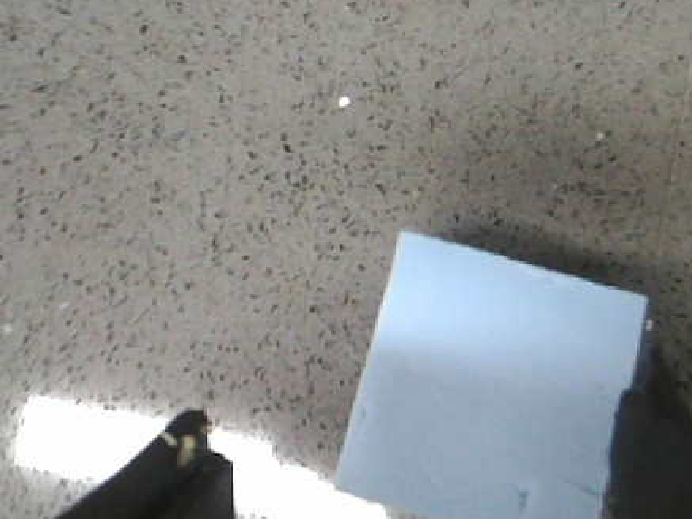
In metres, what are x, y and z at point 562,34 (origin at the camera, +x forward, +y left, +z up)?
(0.244, -0.069, 0.072)

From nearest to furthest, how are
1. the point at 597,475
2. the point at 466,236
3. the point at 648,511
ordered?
the point at 648,511
the point at 597,475
the point at 466,236

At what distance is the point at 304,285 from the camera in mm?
242

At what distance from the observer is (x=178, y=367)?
0.795ft

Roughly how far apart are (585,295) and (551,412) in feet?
0.091

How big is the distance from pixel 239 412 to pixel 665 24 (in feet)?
0.590

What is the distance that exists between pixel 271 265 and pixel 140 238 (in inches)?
1.65

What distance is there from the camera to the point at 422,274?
18.0 centimetres

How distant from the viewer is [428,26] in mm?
249

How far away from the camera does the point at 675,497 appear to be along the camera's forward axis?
0.286ft

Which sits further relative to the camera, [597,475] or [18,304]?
[18,304]

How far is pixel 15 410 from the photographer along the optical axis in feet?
0.805

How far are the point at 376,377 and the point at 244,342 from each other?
0.242 ft

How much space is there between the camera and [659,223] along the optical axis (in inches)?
9.24

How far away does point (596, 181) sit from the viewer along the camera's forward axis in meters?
0.238

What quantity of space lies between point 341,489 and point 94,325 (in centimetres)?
10.7

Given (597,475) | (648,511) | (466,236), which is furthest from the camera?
(466,236)

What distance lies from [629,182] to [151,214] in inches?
5.88

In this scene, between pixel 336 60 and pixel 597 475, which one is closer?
pixel 597 475

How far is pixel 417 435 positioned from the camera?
176mm

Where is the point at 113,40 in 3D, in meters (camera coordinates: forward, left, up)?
(0.257, 0.075, 0.071)

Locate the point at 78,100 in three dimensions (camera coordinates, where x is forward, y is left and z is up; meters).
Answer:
(0.256, 0.085, 0.051)

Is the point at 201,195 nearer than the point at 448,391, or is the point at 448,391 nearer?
the point at 448,391
